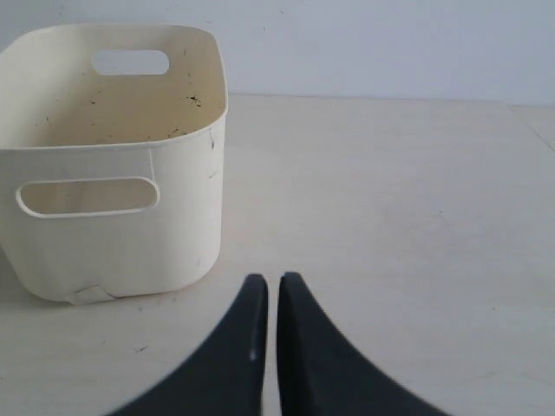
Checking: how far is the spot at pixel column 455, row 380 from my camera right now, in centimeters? roughly 28.5 centimeters
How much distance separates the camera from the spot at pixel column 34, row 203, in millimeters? roughly 385 millimeters
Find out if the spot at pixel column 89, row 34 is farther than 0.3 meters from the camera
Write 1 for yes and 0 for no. 1
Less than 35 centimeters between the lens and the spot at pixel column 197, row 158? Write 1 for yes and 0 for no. 1
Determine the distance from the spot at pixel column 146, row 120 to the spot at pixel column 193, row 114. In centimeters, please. roughly 5.5 centimeters
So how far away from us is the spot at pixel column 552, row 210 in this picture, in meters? roughly 0.453 meters
